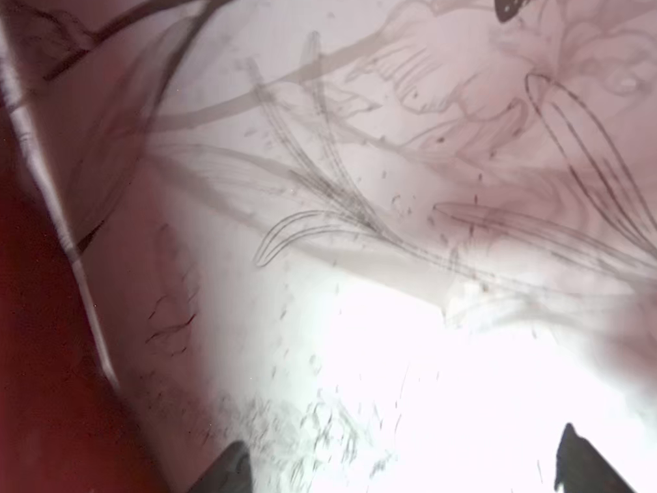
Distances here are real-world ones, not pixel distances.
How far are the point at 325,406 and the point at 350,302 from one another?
0.142 ft

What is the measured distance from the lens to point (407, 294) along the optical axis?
13.6 centimetres

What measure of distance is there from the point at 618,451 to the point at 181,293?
0.581ft

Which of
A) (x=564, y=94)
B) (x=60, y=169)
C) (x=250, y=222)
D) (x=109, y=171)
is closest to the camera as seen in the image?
(x=564, y=94)

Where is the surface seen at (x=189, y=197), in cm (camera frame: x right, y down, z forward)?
(-5.6, -2.0, 19.5)

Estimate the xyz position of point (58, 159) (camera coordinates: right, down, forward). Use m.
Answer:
(-0.139, -0.045, 0.260)

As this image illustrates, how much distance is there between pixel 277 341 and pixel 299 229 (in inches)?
1.78

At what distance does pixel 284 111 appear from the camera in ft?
0.499

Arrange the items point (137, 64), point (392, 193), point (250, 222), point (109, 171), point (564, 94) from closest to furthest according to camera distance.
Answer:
point (564, 94) → point (392, 193) → point (250, 222) → point (137, 64) → point (109, 171)

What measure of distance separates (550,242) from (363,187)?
59mm

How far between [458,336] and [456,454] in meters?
0.037

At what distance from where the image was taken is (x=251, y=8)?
5.98 inches

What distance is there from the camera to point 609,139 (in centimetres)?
9.1

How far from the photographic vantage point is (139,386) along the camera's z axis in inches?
10.05

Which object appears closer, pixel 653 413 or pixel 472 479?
pixel 653 413

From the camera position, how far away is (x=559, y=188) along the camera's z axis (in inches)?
3.95

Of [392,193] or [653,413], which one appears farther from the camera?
[392,193]

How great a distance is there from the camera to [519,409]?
12.0 cm

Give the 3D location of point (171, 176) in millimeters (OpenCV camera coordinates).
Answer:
(-64, -29, 200)

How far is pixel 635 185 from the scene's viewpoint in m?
0.089

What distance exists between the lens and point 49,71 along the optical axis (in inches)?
9.70

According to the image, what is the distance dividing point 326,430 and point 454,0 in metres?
0.144

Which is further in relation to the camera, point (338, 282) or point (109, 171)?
point (109, 171)
